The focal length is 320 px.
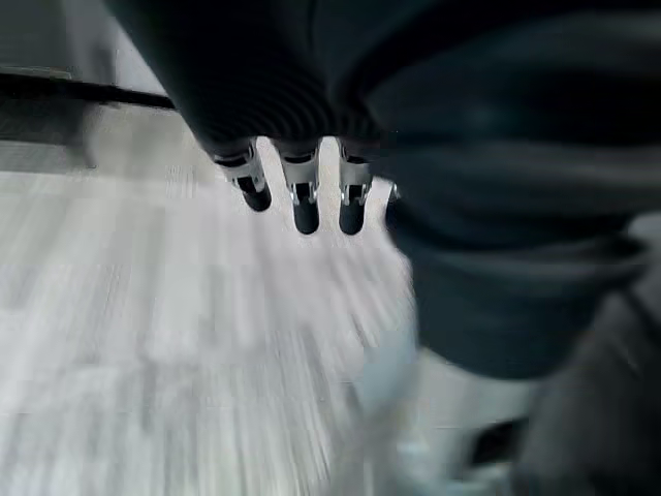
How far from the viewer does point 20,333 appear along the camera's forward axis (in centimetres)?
48.4

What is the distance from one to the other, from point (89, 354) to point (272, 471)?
12.97 inches

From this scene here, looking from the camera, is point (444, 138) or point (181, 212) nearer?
point (444, 138)

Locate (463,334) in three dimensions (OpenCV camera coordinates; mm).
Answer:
(50, 27, 127)

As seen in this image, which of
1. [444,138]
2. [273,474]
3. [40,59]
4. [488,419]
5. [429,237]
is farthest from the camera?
[40,59]

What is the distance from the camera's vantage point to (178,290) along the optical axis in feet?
1.964

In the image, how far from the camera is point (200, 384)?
0.512 m

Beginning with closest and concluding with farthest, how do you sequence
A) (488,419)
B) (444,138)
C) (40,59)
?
(444,138), (488,419), (40,59)

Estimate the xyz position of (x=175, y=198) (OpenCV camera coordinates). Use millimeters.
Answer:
(-373, -154, 741)

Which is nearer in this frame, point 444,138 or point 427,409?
point 444,138

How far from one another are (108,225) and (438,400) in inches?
28.19

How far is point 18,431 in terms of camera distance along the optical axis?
0.416 meters

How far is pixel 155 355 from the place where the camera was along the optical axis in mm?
519

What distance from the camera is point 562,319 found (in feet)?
0.359

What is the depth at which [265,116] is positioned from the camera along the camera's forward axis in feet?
0.253

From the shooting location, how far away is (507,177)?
6.6cm

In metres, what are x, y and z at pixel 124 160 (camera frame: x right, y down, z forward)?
(-0.509, -0.252, 0.771)

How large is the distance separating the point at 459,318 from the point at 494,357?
2.3cm

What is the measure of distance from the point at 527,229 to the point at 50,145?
99.3 centimetres

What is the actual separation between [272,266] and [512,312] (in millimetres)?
625

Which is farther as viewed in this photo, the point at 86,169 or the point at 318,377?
the point at 86,169

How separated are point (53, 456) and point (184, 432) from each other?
0.157 metres

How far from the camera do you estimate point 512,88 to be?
51mm
